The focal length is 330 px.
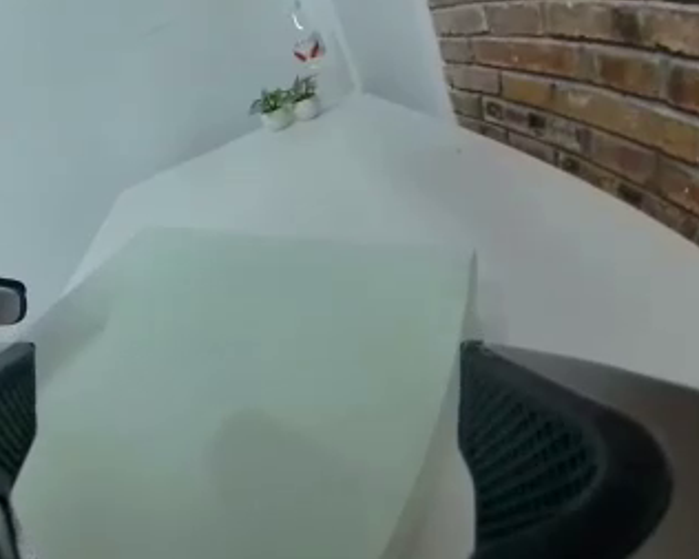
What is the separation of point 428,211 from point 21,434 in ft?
1.07

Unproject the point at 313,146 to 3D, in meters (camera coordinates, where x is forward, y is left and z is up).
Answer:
(0.514, 0.051, 0.211)

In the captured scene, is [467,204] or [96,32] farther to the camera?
[96,32]

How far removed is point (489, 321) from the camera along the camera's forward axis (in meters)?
0.23

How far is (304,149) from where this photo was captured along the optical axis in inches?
20.36

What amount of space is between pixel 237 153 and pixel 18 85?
631 mm

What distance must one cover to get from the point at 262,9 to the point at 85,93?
0.49 m

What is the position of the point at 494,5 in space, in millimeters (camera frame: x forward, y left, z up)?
(455, -280, 424)

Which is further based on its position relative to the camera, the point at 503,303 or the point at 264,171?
the point at 264,171

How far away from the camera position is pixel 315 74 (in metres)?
0.58

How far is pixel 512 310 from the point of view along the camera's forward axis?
23.4 cm

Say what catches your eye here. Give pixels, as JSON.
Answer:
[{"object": "folder", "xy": [273, 356]}]

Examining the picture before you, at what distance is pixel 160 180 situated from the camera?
622 mm

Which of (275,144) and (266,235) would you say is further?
(275,144)

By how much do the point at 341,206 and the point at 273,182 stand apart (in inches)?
5.62

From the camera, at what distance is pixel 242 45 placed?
2.040 feet

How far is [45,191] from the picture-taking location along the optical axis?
2.103 ft

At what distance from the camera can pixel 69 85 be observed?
1.686ft
